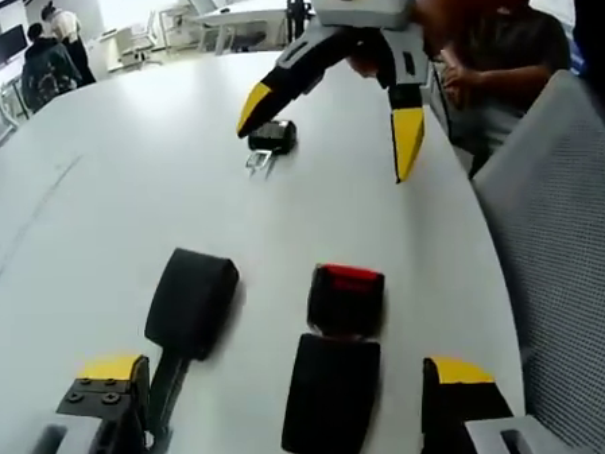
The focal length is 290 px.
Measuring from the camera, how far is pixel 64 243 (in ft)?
0.773

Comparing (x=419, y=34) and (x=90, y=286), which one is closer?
(x=419, y=34)

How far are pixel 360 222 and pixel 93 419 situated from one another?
239mm

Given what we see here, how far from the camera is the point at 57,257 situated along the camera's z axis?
0.223m

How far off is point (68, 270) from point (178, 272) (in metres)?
0.153

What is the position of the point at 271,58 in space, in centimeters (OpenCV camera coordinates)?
(-6.4, -38.0, 56.2)

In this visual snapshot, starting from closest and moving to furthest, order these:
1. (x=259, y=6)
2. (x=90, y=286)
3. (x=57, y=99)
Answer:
(x=90, y=286)
(x=57, y=99)
(x=259, y=6)

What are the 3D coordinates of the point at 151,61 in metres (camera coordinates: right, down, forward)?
(-2.008, -2.261, 2.999)

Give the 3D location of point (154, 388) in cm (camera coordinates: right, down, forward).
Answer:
(-9.9, 11.2, 15.3)

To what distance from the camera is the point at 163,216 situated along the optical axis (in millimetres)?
260

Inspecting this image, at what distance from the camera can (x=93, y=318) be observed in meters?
0.187

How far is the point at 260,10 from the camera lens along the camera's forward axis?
150.5 cm

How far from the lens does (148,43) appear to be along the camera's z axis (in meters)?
3.069

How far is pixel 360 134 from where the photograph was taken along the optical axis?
345mm

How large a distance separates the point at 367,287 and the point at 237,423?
0.406ft

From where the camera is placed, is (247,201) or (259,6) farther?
(259,6)

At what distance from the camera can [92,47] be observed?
8.220 feet

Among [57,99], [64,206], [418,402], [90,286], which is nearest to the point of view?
[418,402]

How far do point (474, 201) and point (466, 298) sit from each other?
12.2 cm

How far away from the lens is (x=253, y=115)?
0.704 feet

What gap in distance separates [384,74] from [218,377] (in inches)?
10.58

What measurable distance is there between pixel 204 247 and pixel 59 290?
16.2 centimetres
